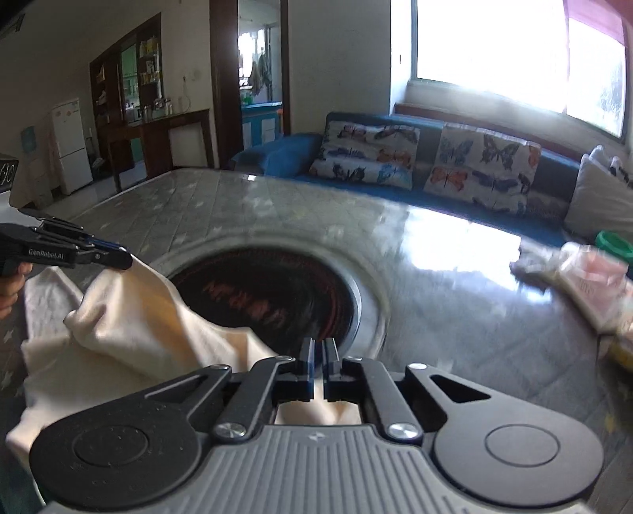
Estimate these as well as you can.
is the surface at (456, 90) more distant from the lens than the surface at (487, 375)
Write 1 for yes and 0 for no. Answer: 1
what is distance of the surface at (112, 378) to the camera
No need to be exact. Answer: 204 millimetres
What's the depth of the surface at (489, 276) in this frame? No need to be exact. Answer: 332 millimetres
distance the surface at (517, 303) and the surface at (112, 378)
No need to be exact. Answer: 434 millimetres
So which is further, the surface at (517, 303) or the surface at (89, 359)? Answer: the surface at (517, 303)
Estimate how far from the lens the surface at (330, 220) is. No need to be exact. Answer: 462 millimetres
